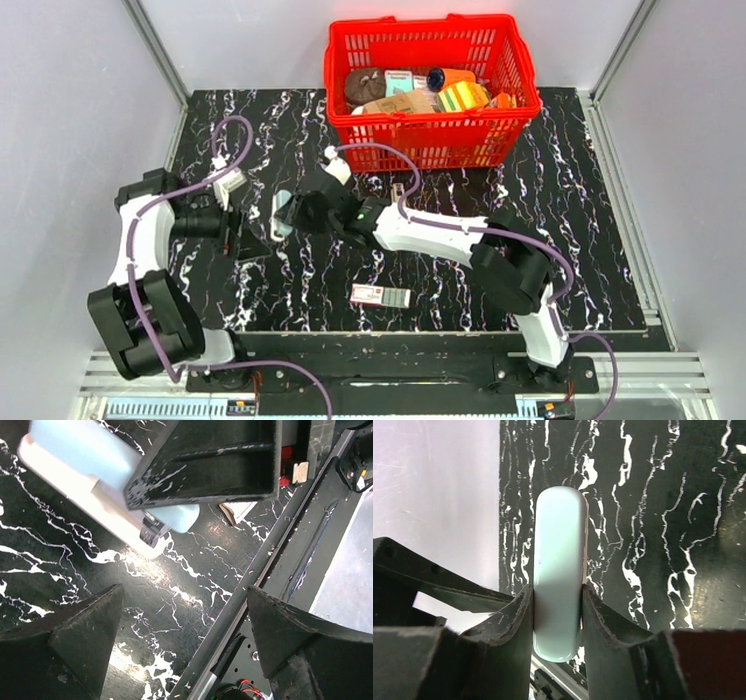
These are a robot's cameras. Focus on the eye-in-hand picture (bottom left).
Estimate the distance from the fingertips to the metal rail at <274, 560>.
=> 29.5 centimetres
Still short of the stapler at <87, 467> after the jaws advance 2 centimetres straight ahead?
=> yes
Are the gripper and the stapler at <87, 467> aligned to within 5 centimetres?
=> no
